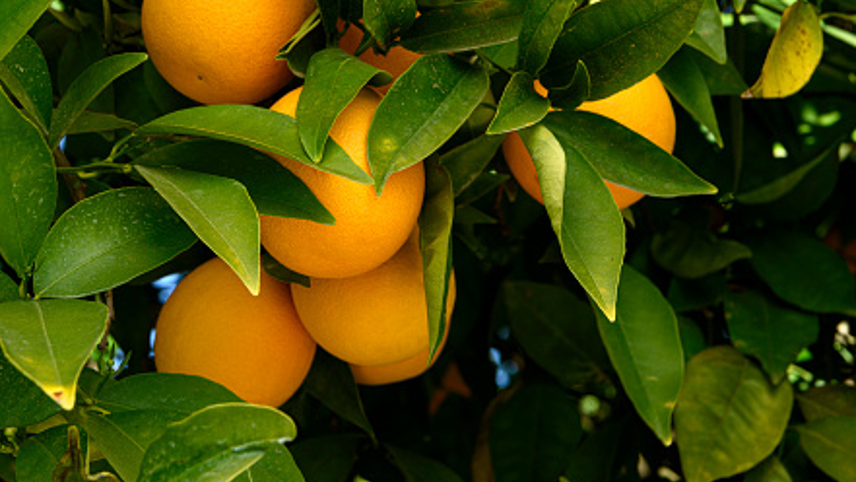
The distance between the lens and the orange at column 346, row 205 is 0.618 metres.
Of the spot at column 410, row 290 and the spot at column 55, row 356, the one nearer the lens is the spot at column 55, row 356.
Between the spot at column 0, row 181 and the spot at column 51, row 35, the one that comes first in depth is the spot at column 0, row 181.
